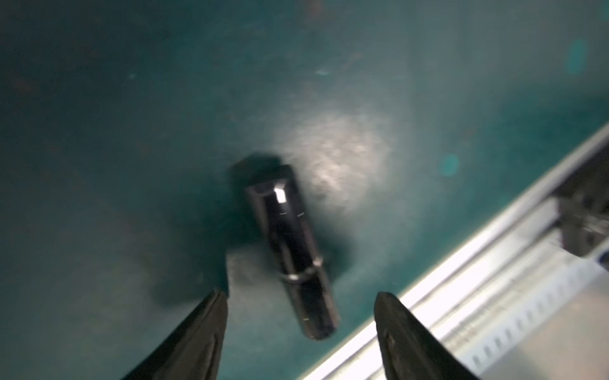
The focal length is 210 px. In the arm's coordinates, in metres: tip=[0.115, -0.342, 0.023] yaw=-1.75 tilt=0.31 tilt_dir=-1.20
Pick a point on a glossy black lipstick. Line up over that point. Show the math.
Glossy black lipstick: at (291, 250)
Going straight down, the gripper lands at: (301, 304)
Offset right in the picture ≈ -0.004 m
Offset up in the picture ≈ 0.027 m
Picture right, in the arm's axes = (cos(yaw), sin(yaw)) = (cos(-1.75), sin(-1.75)) = (-0.178, -0.984)
Picture up, in the arm's axes = (-sin(yaw), cos(yaw)) = (0.984, -0.178)
Move = offset right * picture right + offset up * picture up = -0.004 * (-0.178, -0.984) + 0.027 * (0.984, -0.178) = (0.027, -0.001) m
Goal = tip + move = (0.115, -0.342) + (0.027, -0.001) = (0.142, -0.343) m
Distance to move = sqrt(0.027^2 + (-0.001)^2) = 0.027 m
Lined up before moving (within 0.02 m)? 0.027 >= 0.02, so no
